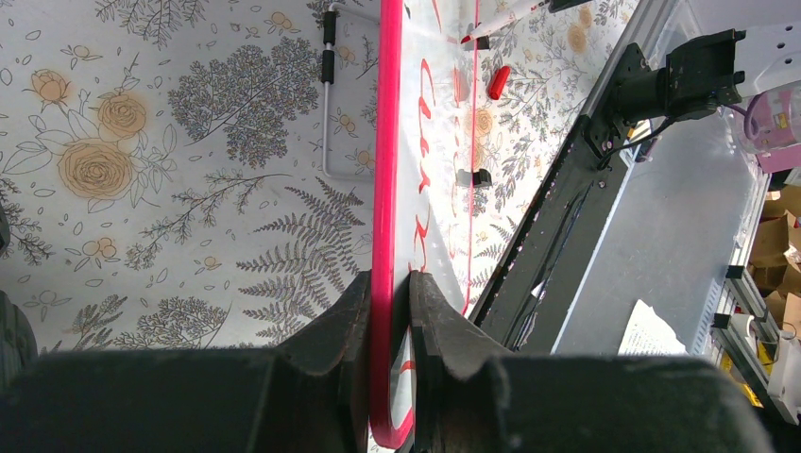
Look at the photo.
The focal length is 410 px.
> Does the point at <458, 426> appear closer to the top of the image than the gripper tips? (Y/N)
N
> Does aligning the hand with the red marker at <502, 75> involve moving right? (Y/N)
Y
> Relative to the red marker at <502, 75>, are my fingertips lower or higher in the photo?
lower
